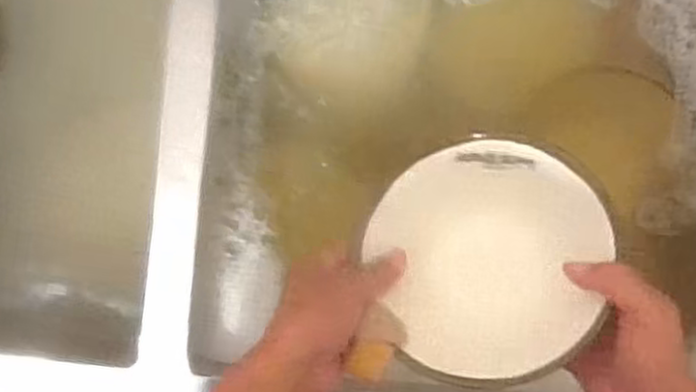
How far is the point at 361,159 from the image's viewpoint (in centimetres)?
68.9

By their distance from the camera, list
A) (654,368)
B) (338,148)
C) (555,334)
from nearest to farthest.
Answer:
(654,368), (555,334), (338,148)

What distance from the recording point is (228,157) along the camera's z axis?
660 mm

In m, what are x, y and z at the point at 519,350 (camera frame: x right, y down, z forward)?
(0.126, 0.116, 0.538)

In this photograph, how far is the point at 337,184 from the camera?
68.2 cm

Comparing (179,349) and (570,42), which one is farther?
(570,42)

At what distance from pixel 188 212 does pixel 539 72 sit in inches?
14.06

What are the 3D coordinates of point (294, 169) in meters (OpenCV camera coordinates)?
(-0.052, -0.024, 0.673)

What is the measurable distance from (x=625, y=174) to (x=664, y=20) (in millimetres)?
146

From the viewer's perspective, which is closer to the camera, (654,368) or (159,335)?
(654,368)

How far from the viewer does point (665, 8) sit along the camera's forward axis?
70.7cm

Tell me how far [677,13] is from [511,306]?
35.4 centimetres

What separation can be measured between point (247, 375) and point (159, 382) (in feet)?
0.64

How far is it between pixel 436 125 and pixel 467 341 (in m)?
0.24

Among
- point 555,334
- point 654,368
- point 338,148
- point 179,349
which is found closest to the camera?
point 654,368

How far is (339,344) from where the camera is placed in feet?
1.58

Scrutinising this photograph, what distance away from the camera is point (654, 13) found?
70.6 centimetres

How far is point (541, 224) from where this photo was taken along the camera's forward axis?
0.54 meters

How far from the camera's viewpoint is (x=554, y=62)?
2.307 ft

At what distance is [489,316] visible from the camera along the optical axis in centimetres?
54.7

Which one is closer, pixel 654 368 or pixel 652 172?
pixel 654 368

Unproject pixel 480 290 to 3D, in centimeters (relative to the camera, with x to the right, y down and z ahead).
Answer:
(9.9, 7.3, 55.0)

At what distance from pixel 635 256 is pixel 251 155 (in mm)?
376
